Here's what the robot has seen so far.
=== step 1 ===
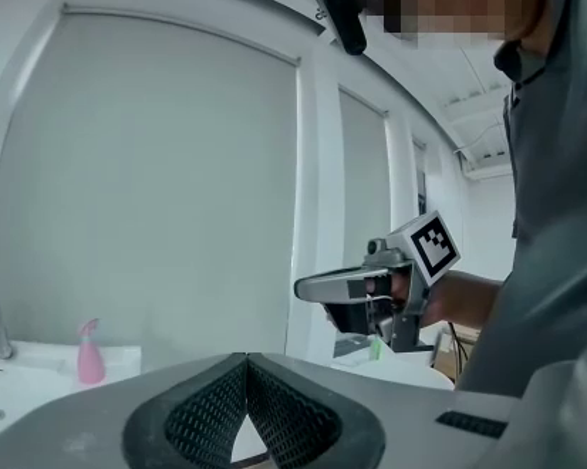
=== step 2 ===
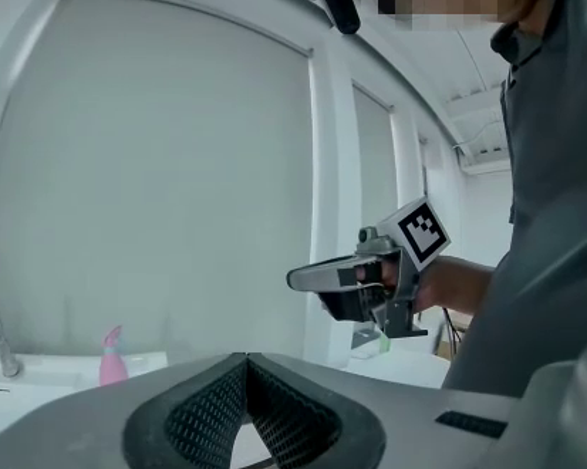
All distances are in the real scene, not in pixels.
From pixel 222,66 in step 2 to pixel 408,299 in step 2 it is 127.8 cm.
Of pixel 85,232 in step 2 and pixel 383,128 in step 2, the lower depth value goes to pixel 85,232 in step 2.
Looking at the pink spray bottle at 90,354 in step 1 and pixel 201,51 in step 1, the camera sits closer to the pink spray bottle at 90,354 in step 1.
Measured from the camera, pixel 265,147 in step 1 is 117.6 cm away.
